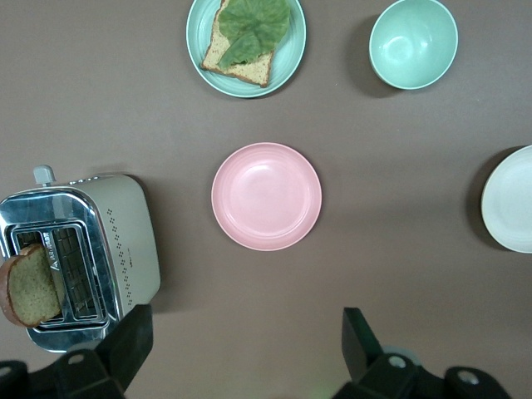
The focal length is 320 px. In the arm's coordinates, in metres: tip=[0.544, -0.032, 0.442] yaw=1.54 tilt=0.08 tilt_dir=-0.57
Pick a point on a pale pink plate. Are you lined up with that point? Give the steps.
Pale pink plate: at (266, 197)
Spot straight below the gripper: (272, 199)
Offset right in the picture: about -0.011 m
Offset up in the picture: about 0.004 m
Picture right, in the arm's axes = (cos(yaw), sin(yaw)) = (cos(1.54), sin(1.54)) = (0.031, 1.000)
Picture up, in the arm's axes = (-sin(yaw), cos(yaw)) = (-1.000, 0.031)
Move = offset right * picture right + offset up * picture up = -0.011 * (0.031, 1.000) + 0.004 * (-1.000, 0.031) = (-0.004, -0.011) m
Goal = tip + move = (0.544, -0.032) + (-0.004, -0.011) = (0.540, -0.043) m
Distance to move = sqrt((-0.004)^2 + (-0.011)^2) = 0.012 m
Lined up (within 0.02 m)? 0.012 < 0.02, so yes
